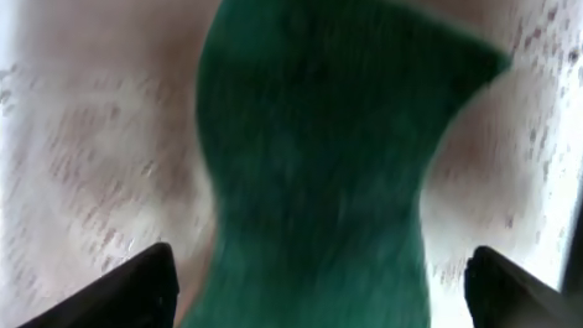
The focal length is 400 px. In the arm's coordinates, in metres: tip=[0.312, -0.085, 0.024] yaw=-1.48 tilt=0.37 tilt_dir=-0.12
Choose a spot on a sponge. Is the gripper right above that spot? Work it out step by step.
Sponge: at (319, 149)
Where the gripper would land: (316, 255)
Offset right in the picture ≈ 0.002 m
Offset up in the picture ≈ 0.028 m
Picture right, in the arm's axes = (cos(yaw), sin(yaw)) = (cos(-1.48), sin(-1.48)) = (0.091, -0.996)
Picture up, in the arm's axes = (-sin(yaw), cos(yaw)) = (0.996, 0.091)
Move = offset right × picture right + offset up × picture up = 0.002 × (0.091, -0.996) + 0.028 × (0.996, 0.091) = (0.028, 0.001) m
Goal = tip + move = (0.312, -0.085) + (0.028, 0.001) = (0.340, -0.084) m
Length of the move = √(0.028² + 0.001²) = 0.028 m
Lined up (within 0.02 m)? 0.028 ≥ 0.02, so no
